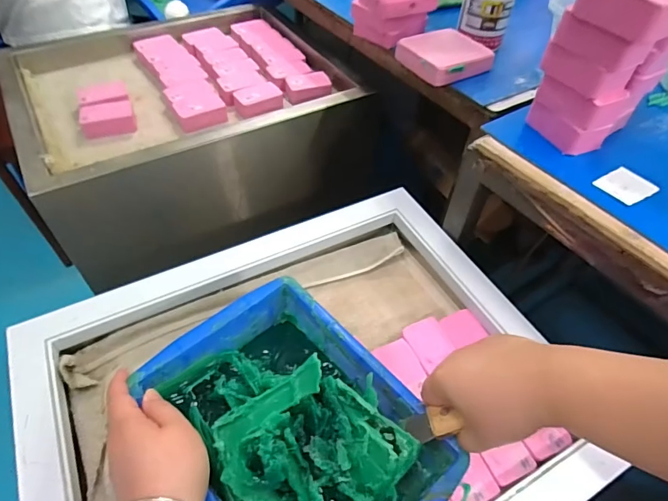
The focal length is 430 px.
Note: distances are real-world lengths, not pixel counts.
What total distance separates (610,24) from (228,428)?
1.509ft

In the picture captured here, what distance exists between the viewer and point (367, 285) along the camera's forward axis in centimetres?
56.3

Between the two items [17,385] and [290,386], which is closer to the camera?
[290,386]

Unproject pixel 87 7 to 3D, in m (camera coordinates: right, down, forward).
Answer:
(-0.501, -0.495, 0.875)

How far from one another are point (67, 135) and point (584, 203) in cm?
68.0

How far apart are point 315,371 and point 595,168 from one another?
0.338 m

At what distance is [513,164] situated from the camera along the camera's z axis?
0.429 metres

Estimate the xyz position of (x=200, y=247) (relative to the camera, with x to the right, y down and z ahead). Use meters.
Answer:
(-0.221, -0.005, 0.715)

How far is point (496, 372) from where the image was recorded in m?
0.292

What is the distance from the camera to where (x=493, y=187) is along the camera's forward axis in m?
0.467

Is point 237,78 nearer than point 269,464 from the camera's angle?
No

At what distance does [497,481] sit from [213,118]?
60.1 cm

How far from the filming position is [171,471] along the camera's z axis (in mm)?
294

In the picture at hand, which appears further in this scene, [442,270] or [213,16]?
[213,16]

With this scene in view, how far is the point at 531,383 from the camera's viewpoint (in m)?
0.274

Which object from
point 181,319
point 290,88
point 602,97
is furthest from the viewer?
point 290,88

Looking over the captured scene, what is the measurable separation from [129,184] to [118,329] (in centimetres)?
22.8

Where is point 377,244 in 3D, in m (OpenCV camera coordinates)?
(0.060, -0.008, 0.596)

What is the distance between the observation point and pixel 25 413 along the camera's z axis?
15.67 inches

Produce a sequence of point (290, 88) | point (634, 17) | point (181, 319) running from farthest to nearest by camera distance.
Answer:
point (290, 88)
point (181, 319)
point (634, 17)

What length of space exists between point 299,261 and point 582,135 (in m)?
0.346

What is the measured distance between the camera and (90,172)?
1.751 ft

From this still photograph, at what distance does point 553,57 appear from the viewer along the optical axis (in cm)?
41.0
